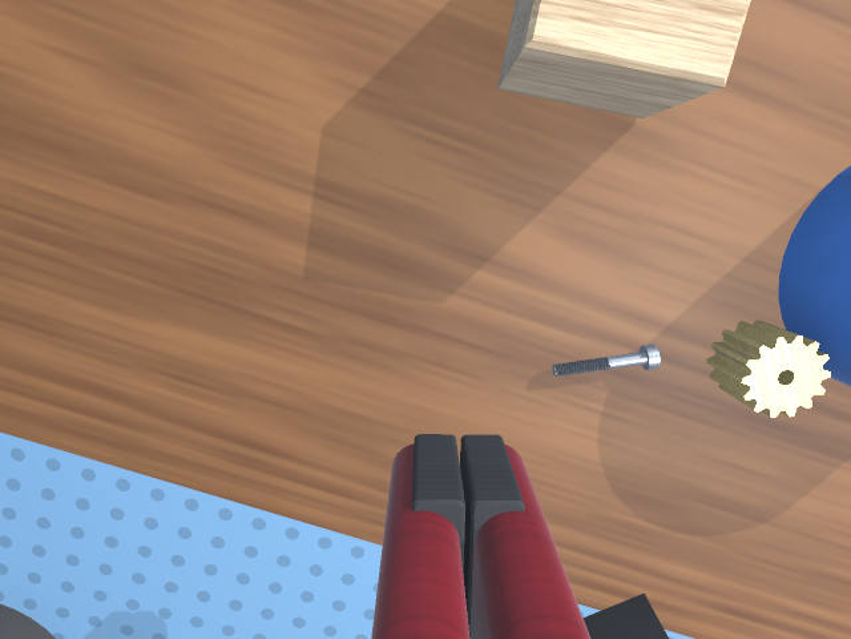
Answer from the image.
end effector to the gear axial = 3 inches.
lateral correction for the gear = 4 inches to the right.
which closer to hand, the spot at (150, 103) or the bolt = The bolt.
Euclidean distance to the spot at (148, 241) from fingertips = 6 inches.
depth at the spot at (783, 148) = 7 inches.
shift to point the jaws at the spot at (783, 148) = 5 inches to the right, 3 inches up.
